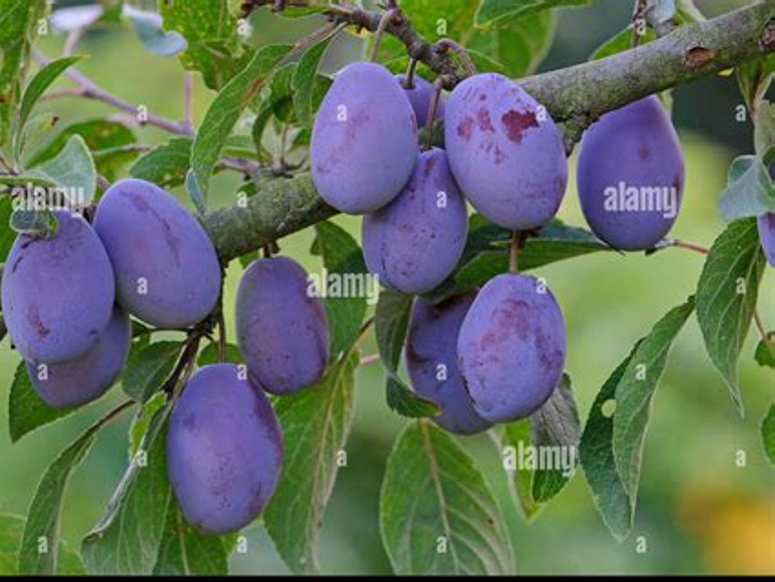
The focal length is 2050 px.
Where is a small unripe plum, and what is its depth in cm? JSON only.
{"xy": [223, 449], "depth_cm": 51.0}
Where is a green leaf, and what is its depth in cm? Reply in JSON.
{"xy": [310, 462], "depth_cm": 58.5}
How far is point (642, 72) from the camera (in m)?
0.492
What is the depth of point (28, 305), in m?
0.482
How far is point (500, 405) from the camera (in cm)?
48.8
